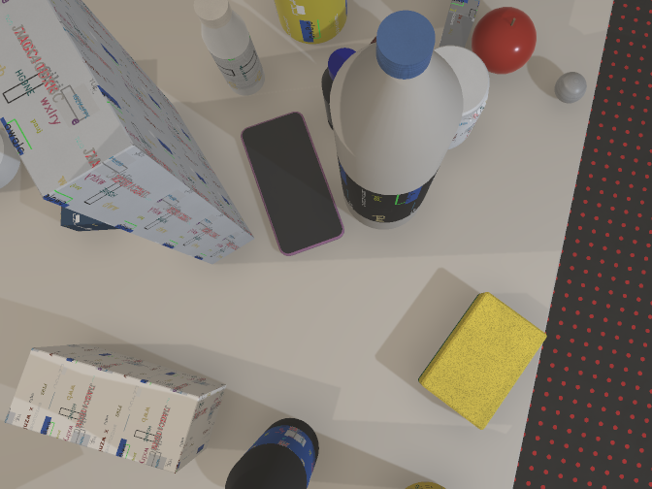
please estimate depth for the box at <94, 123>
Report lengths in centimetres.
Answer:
28.0
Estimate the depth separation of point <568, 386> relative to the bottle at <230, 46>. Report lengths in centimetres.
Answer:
73.2
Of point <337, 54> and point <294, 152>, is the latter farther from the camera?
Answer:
Yes.
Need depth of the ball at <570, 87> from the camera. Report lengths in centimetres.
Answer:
54.2
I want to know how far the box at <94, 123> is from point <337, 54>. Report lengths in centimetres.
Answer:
25.2
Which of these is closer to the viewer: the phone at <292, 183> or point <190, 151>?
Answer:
point <190, 151>
